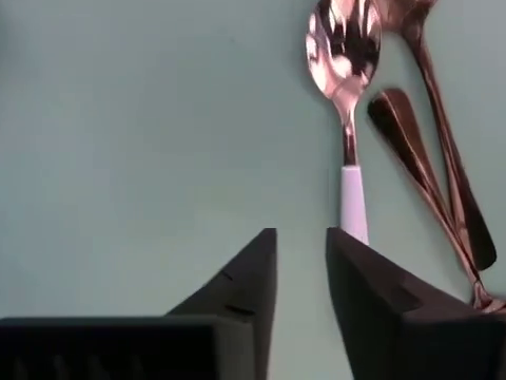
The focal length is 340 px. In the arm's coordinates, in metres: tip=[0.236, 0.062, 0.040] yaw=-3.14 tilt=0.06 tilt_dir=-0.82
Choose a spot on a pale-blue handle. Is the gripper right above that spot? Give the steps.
Pale-blue handle: pixel (355, 215)
Going straight down, the gripper lands at: (305, 192)
Gap right in the picture ≈ 0.024 m
Gap up in the picture ≈ -0.010 m
Picture right, in the arm's axes = (cos(yaw), sin(yaw)) = (cos(-3.14), sin(-3.14)) = (-1.000, -0.002)
Picture up, in the arm's axes = (-sin(yaw), cos(yaw)) = (0.002, -1.000)
Move = gap right × picture right + gap up × picture up = 0.024 × (-1.000, -0.002) + (-0.010) × (0.002, -1.000) = (-0.024, 0.010) m
Goal = tip + move = (0.236, 0.062) + (-0.024, 0.010) = (0.212, 0.072) m
Distance to move = √((-0.024)² + 0.010²) = 0.026 m
Lined up (within 0.02 m)? 0.026 ≥ 0.02, so no
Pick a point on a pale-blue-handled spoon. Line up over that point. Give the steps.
Pale-blue-handled spoon: pixel (345, 95)
Going straight down, the gripper lands at: (305, 192)
Gap right in the picture ≈ 0.016 m
Gap up in the picture ≈ 0.046 m
Picture right, in the arm's axes = (cos(yaw), sin(yaw)) = (cos(-3.14), sin(-3.14)) = (-1.000, -0.002)
Picture up, in the arm's axes = (-sin(yaw), cos(yaw)) = (0.002, -1.000)
Move = gap right × picture right + gap up × picture up = 0.016 × (-1.000, -0.002) + 0.046 × (0.002, -1.000) = (-0.016, -0.046) m
Goal = tip + move = (0.236, 0.062) + (-0.016, -0.046) = (0.220, 0.016) m
Distance to move = √((-0.016)² + (-0.046)²) = 0.049 m
Lined up before the move (within 0.02 m)? 0.049 ≥ 0.02, so no
